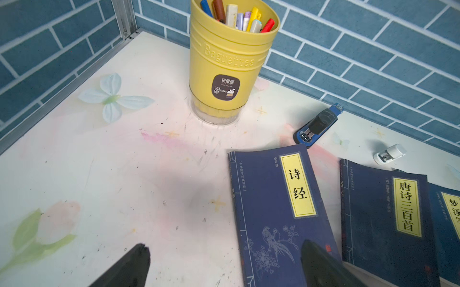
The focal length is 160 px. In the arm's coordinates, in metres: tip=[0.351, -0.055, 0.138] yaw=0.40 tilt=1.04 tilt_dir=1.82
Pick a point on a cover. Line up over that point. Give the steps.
Cover: at (280, 211)
Going straight down, the gripper lands at: (199, 251)
Offset right in the picture ≈ 0.113 m
Offset up in the picture ≈ 0.048 m
Picture right, in the arm's axes = (cos(yaw), sin(yaw)) = (cos(0.40), sin(0.40)) = (0.921, 0.389)
Picture up, in the arm's axes = (-sin(yaw), cos(yaw)) = (-0.389, 0.921)
Move = offset right × picture right + offset up × picture up = 0.113 × (0.921, 0.389) + 0.048 × (-0.389, 0.921) = (0.085, 0.088) m
Goal = tip + move = (0.351, -0.055) + (0.085, 0.088) = (0.436, 0.033) m
Distance to move = √(0.085² + 0.088²) = 0.122 m
Lined up to begin with (within 0.02 m)? 0.122 ≥ 0.02, so no
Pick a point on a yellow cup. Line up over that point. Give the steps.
Yellow cup: at (229, 52)
Going straight down, the gripper lands at: (199, 251)
Offset right in the picture ≈ 0.005 m
Offset up in the picture ≈ 0.188 m
Picture right, in the arm's axes = (cos(yaw), sin(yaw)) = (cos(0.40), sin(0.40)) = (0.921, 0.389)
Picture up, in the arm's axes = (-sin(yaw), cos(yaw)) = (-0.389, 0.921)
Move = offset right × picture right + offset up × picture up = 0.005 × (0.921, 0.389) + 0.188 × (-0.389, 0.921) = (-0.069, 0.175) m
Goal = tip + move = (0.351, -0.055) + (-0.069, 0.175) = (0.282, 0.120) m
Distance to move = √((-0.069)² + 0.175²) = 0.188 m
Lined up to begin with (within 0.02 m)? 0.188 ≥ 0.02, so no
